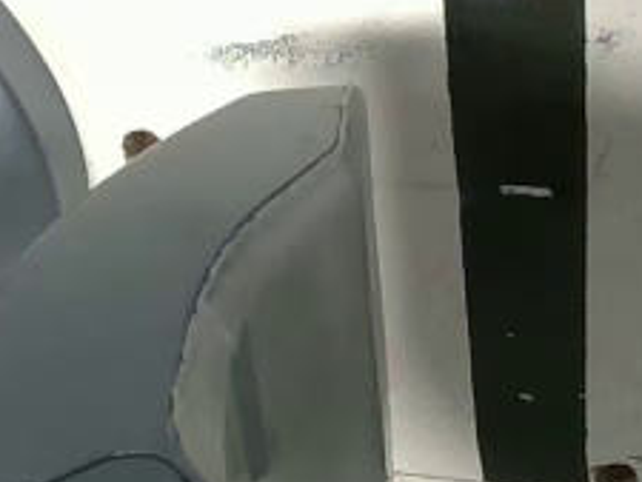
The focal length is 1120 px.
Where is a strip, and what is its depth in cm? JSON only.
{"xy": [520, 61], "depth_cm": 16.1}
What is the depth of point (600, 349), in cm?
18.8
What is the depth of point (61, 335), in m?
0.086
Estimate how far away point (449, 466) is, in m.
0.214
